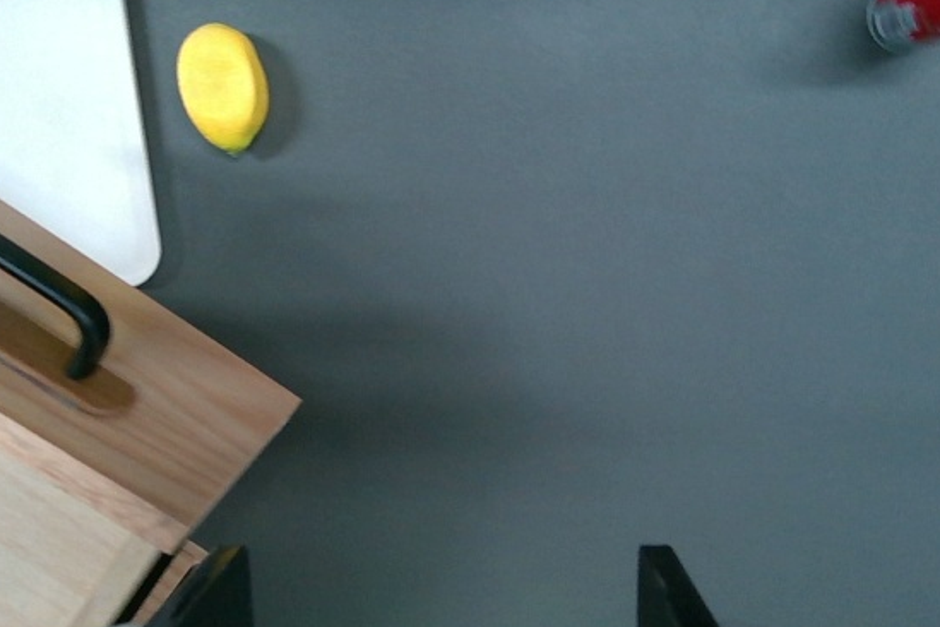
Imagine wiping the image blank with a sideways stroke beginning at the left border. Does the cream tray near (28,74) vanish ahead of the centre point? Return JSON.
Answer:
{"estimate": "yes"}
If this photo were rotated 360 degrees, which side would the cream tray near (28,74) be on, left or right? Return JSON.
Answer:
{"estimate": "left"}
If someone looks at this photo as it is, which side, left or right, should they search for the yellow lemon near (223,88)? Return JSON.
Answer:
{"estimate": "left"}
